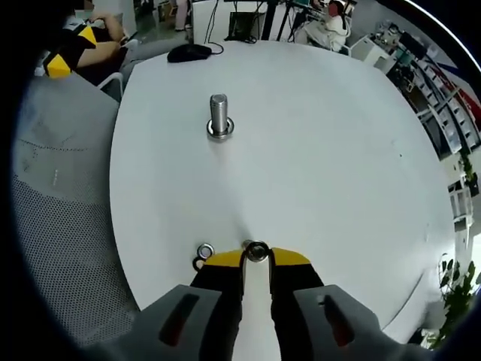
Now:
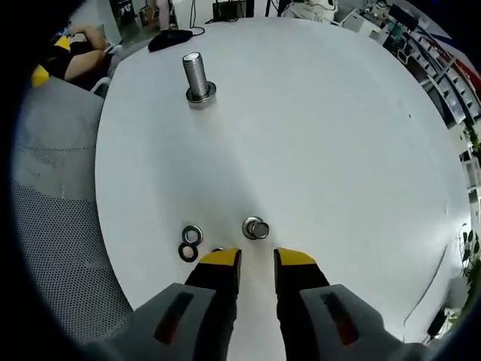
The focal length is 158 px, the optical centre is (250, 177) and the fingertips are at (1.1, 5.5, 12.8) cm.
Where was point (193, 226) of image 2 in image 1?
[206, 244]
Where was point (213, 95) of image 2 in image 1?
[231, 132]
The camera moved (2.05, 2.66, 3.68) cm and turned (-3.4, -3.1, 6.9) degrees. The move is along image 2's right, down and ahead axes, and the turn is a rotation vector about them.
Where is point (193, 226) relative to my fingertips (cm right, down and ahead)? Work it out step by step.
Match in image 1: (206, 244)
Lens distortion: small
Corrected for the turn = (206, 244) rotated by (3.4, 3.1, -6.9) degrees = (223, 237)
Shift in x = 223 - 193 = 30 px
Pixels from centre = 223 - 250 = -27 px
Depth = (focal length · move right - pixels from centre · move ahead) / shift = (158 · 2.05 - (-27) · 3.68) / 30 = (323.9 - (-99.36)) / 30 = 423.26 / 30 = 14.1 cm
Right of the camera ≈ -5.5 cm
Down from the camera ≈ 4.7 cm
From the fingertips = (right, down, depth) - fingertips = (-5.5, 4.7, 14.1) - (1.1, 5.5, 12.8) = (-6.6, -0.8, 1.3) cm
Between the fingers? no
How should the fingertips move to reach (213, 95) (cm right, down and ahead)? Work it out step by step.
Match in image 1: (231, 132)
Lens distortion: too large to triangulate
Depth by eye ≈ 16.0 cm
Right of the camera ≈ -4.3 cm
Down from the camera ≈ -9.5 cm
From the fingertips = (right, down, depth) - fingertips = (-4.3, -9.5, 16.0) - (1.1, 5.5, 12.8) = (-5.4, -15.0, 3.2) cm
Between the fingers? no
